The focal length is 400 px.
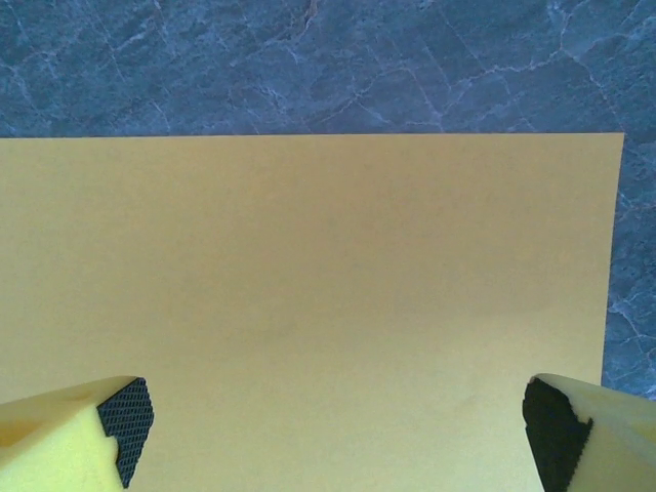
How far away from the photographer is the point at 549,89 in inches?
4.52

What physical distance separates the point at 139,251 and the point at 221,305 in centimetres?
2.8

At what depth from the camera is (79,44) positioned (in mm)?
108

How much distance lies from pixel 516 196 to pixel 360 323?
0.196ft

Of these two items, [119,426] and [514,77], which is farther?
[514,77]

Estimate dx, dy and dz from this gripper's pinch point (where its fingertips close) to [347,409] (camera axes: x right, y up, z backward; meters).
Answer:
(0.007, -0.016, -0.033)

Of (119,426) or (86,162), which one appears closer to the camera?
(119,426)

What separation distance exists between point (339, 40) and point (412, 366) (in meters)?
0.10

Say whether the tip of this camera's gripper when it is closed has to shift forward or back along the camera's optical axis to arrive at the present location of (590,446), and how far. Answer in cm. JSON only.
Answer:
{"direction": "back", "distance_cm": 2.6}

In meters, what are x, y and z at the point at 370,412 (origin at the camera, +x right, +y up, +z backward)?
(0.015, -0.052, -0.127)

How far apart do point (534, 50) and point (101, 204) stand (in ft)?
0.43

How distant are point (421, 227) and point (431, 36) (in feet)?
0.17

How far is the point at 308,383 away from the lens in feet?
0.41

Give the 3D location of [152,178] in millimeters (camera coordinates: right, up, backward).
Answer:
(-48, 19, -113)

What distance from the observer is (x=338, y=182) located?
116 mm

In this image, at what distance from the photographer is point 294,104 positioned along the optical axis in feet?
0.37

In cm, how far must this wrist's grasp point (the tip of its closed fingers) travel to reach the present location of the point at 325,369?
3.1

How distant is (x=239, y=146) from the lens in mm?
113

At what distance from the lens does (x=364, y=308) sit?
122mm

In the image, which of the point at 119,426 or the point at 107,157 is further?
the point at 107,157

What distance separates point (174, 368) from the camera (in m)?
0.12

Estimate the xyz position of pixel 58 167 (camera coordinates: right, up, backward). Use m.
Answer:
(-0.074, 0.022, -0.112)

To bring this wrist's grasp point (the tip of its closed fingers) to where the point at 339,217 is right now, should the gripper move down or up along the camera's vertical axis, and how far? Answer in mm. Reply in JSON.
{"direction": "up", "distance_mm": 43}

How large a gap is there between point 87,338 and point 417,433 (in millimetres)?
106

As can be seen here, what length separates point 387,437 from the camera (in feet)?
0.42
